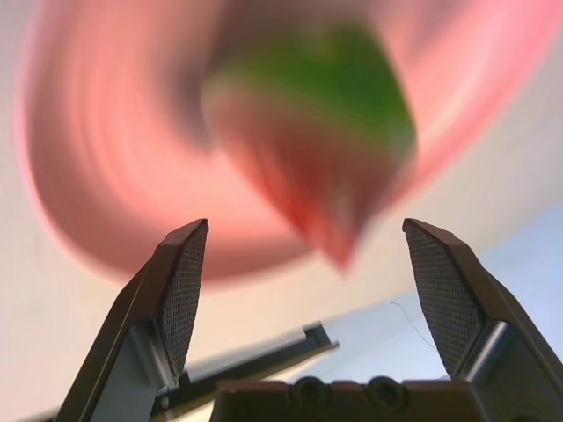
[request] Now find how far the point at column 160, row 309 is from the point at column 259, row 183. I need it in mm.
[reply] 104
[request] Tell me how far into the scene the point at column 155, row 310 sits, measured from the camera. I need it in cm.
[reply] 8.5
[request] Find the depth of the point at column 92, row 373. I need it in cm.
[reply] 7.1
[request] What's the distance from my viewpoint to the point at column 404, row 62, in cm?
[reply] 15.3
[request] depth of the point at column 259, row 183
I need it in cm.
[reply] 18.0
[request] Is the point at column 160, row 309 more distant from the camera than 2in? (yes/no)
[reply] Yes
